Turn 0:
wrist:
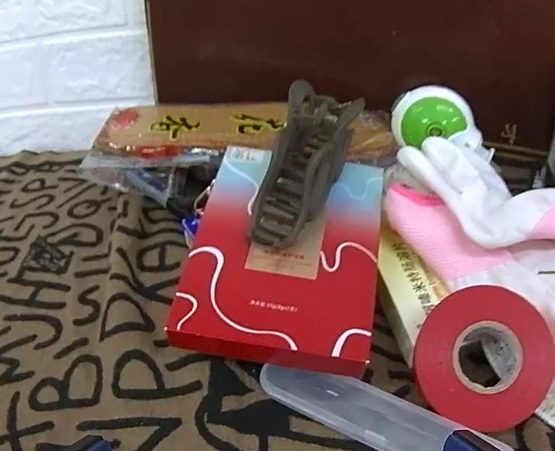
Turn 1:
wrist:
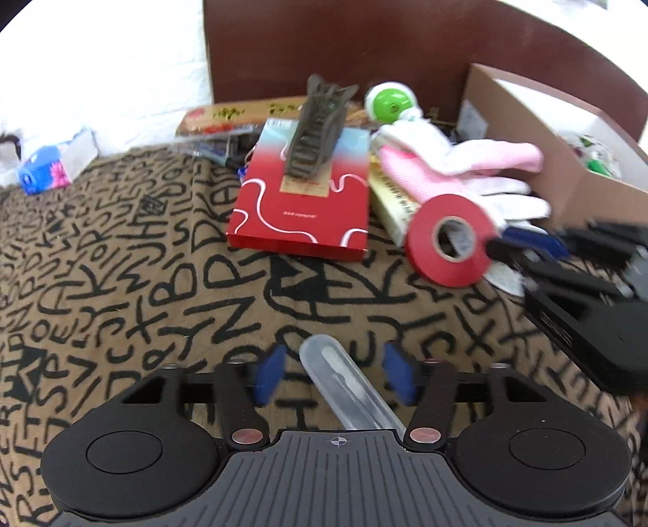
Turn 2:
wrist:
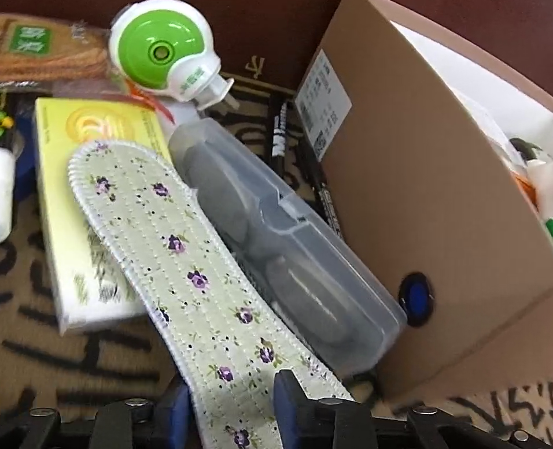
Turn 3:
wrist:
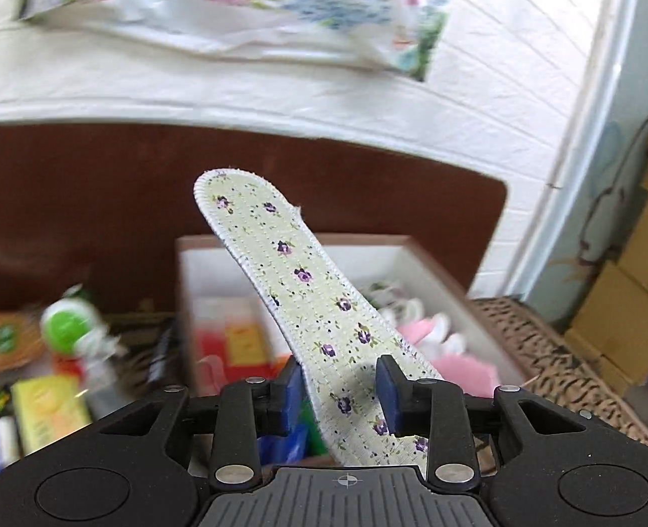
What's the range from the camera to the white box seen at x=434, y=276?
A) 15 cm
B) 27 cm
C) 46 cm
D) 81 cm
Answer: C
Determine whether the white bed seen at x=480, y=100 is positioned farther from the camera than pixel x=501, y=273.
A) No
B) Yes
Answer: A
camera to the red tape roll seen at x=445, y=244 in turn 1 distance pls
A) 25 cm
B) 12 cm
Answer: A
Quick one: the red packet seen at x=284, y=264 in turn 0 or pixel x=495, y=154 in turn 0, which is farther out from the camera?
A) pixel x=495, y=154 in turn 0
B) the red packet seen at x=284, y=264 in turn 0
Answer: A
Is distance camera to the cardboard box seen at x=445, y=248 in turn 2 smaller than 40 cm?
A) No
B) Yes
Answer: B
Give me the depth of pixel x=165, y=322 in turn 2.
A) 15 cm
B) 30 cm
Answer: A
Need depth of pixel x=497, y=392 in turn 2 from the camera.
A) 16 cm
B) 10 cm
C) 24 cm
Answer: C
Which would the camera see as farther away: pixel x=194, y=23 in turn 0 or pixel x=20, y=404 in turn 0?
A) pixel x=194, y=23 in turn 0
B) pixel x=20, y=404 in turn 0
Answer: A
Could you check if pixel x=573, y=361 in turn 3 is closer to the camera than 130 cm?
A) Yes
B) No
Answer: A
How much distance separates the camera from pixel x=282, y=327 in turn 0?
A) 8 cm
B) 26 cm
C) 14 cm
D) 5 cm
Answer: B
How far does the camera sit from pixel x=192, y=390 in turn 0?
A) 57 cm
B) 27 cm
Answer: B
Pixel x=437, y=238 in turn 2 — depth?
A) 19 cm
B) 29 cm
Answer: A
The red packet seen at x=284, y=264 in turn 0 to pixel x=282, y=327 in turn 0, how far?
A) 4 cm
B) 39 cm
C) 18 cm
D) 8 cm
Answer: A
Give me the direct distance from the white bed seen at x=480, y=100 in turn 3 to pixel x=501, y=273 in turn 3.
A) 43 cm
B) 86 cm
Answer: A
